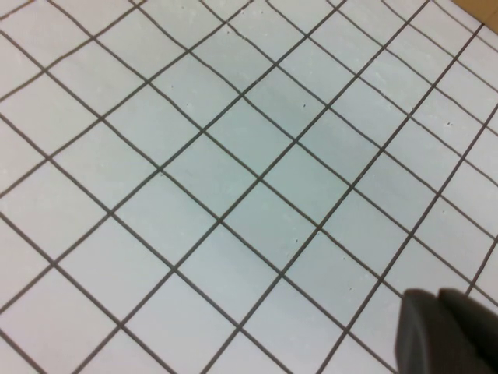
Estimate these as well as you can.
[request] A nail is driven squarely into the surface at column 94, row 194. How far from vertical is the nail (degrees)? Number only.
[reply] 0
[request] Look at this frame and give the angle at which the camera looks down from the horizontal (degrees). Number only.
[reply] 63
